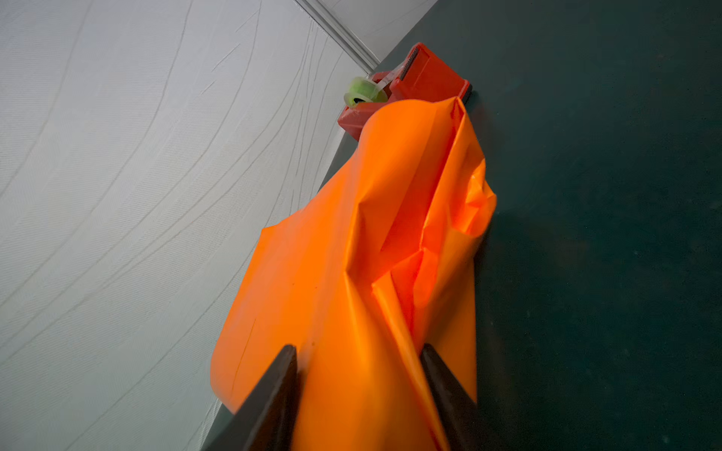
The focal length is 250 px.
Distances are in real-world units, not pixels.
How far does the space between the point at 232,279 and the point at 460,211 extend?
0.474m

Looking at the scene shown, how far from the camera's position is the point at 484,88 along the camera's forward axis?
220mm

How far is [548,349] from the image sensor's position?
0.100 metres

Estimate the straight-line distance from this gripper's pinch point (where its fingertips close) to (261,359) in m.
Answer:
0.043

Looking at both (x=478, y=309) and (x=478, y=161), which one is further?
(x=478, y=309)

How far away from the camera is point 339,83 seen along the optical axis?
64.6 cm

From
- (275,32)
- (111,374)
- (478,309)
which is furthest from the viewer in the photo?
(275,32)

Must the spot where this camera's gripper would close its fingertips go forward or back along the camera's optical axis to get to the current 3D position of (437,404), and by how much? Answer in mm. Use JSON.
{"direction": "back", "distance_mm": 24}

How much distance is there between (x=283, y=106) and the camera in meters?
0.561

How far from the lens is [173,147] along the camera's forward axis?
0.452 meters

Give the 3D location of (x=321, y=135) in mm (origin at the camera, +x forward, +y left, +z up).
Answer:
(597, 86, 187)

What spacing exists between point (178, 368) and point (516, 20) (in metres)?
0.629

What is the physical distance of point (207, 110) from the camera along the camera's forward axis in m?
0.485

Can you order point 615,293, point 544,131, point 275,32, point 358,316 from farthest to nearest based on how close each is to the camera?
point 275,32 > point 544,131 > point 615,293 > point 358,316

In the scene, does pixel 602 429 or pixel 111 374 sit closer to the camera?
pixel 602 429

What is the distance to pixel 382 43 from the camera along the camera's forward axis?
0.634m

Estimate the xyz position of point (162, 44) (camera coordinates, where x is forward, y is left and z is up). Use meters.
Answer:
(0.457, 0.355, 0.299)

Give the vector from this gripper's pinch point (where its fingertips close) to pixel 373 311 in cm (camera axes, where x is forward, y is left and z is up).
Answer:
(-2.6, -0.4, 2.7)

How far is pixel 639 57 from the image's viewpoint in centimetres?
12.6

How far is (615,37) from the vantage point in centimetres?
14.3

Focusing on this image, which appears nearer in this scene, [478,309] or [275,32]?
[478,309]

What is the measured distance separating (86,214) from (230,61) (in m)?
0.359

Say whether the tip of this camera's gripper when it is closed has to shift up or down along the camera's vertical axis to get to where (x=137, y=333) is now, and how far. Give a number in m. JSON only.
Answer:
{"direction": "down", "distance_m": 0.119}

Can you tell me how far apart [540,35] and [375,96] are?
0.466 ft

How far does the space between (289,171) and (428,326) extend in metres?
0.513

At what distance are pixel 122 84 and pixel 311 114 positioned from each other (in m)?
0.334

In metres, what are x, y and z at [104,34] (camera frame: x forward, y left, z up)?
(0.420, 0.423, 0.290)
